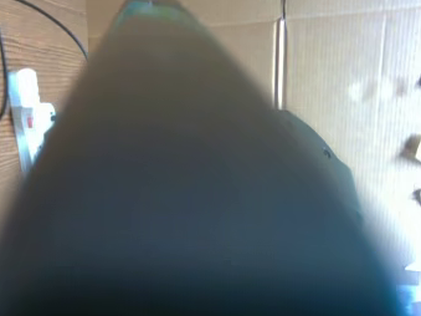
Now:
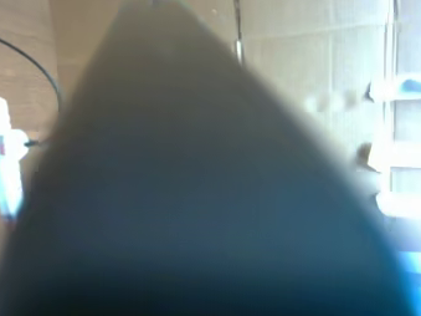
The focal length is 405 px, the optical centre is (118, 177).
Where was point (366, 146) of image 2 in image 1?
[415, 138]
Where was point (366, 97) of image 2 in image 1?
[420, 85]
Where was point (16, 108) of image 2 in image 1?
[46, 81]
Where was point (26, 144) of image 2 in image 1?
[55, 119]
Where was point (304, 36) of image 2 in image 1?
[355, 16]
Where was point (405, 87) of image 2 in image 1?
out of view
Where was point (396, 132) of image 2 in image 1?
out of view
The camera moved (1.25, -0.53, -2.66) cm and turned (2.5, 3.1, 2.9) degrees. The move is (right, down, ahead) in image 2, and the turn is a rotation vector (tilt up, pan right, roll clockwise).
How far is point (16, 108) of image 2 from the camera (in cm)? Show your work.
Match in image 1: (46, 81)
Lens distortion: small
With the camera's turn undone = (46, 81) rotated by (-2.5, -3.1, -2.9) degrees = (20, 103)
Disparity in y = 103 − 108 = -5 px, too small to triangulate
Depth by eye ≈ 80.9 cm
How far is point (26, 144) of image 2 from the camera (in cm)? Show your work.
Match in image 1: (55, 119)
Lens distortion: small
With the camera's turn undone = (55, 119) rotated by (-2.5, -3.1, -2.9) degrees = (30, 140)
Disparity in x = 30 − 26 = 4 px, too small to triangulate
Depth by eye ≈ 72.4 cm
